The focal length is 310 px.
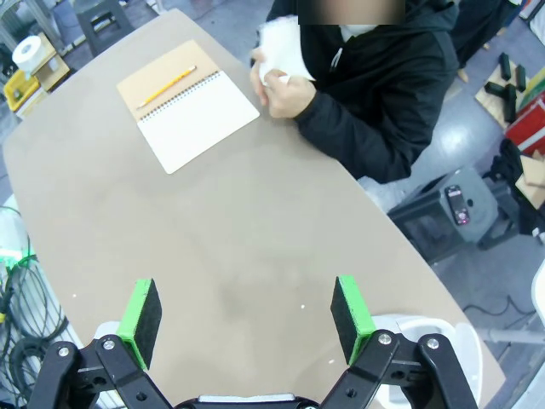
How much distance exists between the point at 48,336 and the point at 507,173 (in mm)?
1714

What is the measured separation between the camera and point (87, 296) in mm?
489

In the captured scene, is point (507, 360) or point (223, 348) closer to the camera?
point (223, 348)

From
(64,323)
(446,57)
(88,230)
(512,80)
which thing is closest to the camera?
(446,57)

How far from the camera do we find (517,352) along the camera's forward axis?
1290 mm

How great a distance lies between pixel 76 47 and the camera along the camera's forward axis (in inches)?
69.85

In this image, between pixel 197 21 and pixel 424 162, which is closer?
pixel 424 162

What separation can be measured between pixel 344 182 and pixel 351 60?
0.800 ft

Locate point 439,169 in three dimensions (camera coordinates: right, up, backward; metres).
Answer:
(0.922, 0.236, -1.535)

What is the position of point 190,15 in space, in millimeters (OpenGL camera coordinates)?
(-573, 1351, -1782)

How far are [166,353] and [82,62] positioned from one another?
7.099ft

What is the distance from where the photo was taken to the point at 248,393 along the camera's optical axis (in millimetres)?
453

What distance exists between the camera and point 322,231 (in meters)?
0.53

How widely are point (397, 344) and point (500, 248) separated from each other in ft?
6.05

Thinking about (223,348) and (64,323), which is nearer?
(223,348)

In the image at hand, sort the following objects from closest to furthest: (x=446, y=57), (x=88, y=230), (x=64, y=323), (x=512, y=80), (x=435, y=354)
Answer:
(x=435, y=354)
(x=446, y=57)
(x=88, y=230)
(x=64, y=323)
(x=512, y=80)

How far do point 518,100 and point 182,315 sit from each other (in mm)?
2474

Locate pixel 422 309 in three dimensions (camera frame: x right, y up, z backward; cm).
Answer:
(26.7, -17.5, -49.0)

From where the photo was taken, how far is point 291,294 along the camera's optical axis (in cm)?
49.7

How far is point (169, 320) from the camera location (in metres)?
0.48

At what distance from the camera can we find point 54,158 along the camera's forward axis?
0.56m

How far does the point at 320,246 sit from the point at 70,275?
475mm

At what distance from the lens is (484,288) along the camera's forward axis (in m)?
1.37
